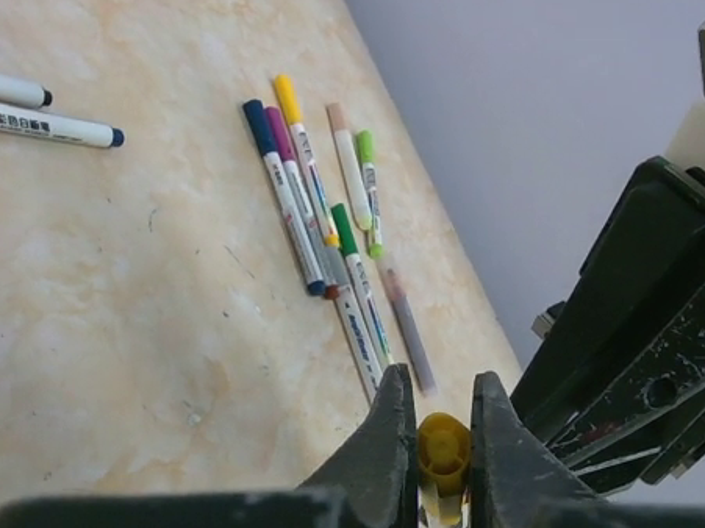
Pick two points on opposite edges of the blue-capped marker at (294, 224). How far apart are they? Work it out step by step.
True size: about 14.0 cm
Endpoints: (250, 100), (319, 294)
Apparent size = sqrt((319 - 250)^2 + (294 - 100)^2) = 206 px
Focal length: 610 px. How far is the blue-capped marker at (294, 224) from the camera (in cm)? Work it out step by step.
Distance from the camera = focal length * true size / apparent size = 610 * 14.0 / 206 = 41.5 cm
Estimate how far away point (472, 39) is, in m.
0.694
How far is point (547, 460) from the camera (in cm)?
8.9
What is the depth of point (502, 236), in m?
0.724
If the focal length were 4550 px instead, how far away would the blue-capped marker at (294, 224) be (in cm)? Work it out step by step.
Distance from the camera = focal length * true size / apparent size = 4550 * 14.0 / 206 = 309.2 cm
